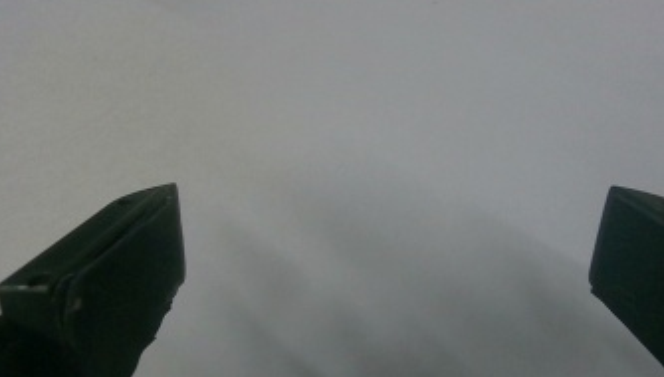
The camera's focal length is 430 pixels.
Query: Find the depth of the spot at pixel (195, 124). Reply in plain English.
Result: It's 19.3 cm away.
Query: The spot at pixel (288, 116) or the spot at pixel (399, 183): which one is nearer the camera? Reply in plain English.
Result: The nearer one is the spot at pixel (399, 183).
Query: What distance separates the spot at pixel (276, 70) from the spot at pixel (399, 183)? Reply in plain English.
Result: About 9.0 cm.
